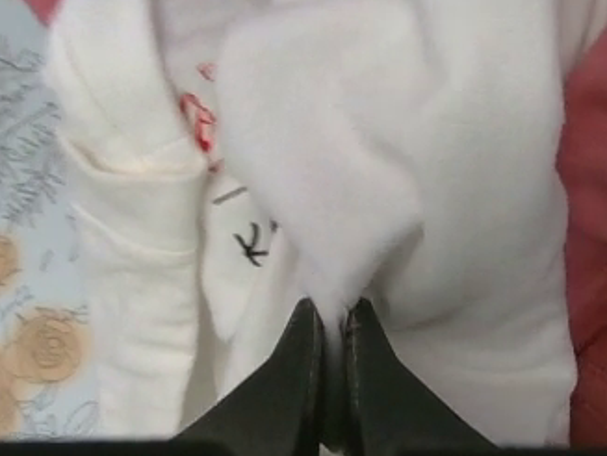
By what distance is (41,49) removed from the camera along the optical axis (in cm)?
27.3

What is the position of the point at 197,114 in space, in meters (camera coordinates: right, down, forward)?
(-0.025, -0.027, 0.176)

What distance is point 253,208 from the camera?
0.183 m

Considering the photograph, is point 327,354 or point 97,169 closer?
point 327,354

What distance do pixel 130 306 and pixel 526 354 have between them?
11.9 cm

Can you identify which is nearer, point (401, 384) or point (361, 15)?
point (401, 384)

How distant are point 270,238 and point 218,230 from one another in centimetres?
1.4

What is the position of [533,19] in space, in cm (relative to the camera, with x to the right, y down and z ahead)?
(3.8, -3.4, 11.8)

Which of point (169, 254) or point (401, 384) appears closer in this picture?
point (401, 384)

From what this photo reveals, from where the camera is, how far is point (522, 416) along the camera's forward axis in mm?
145

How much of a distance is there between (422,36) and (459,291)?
4.6 cm

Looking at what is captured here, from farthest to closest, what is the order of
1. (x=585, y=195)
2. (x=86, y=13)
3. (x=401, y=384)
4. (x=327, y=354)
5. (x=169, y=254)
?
(x=169, y=254), (x=86, y=13), (x=585, y=195), (x=327, y=354), (x=401, y=384)

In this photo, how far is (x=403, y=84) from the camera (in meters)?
0.124

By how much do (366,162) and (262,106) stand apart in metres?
0.024

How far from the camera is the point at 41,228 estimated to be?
28.2 cm

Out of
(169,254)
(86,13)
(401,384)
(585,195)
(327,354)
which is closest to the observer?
(401,384)

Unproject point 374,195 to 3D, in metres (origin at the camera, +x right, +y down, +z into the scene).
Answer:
(0.012, -0.006, 0.127)

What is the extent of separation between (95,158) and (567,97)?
0.117 meters

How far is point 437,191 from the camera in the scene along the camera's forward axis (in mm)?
123

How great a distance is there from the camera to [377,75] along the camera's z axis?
0.127m

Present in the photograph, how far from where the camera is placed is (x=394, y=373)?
0.102 metres

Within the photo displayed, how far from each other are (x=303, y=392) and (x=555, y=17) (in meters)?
0.075

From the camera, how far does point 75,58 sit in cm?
17.5
